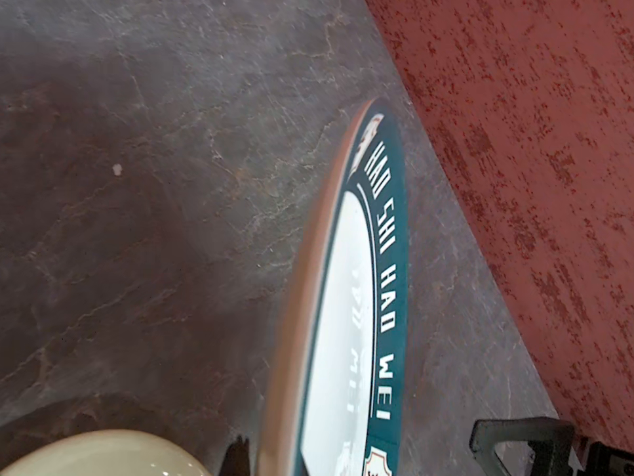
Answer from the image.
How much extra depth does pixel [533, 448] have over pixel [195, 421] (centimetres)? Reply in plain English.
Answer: Looks like 4 cm.
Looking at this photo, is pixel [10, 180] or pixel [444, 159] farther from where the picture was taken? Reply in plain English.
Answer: It would be pixel [444, 159].
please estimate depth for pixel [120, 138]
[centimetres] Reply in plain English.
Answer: It's 26 cm away.
